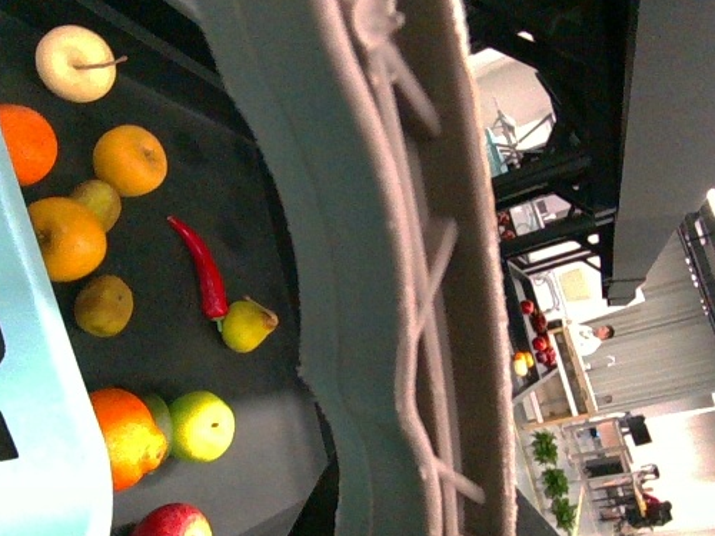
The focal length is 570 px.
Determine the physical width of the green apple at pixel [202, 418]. 6.8 centimeters
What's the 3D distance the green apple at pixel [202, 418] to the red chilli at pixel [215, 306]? 18.6 centimeters
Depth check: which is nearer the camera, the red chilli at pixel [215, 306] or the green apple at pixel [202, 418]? the green apple
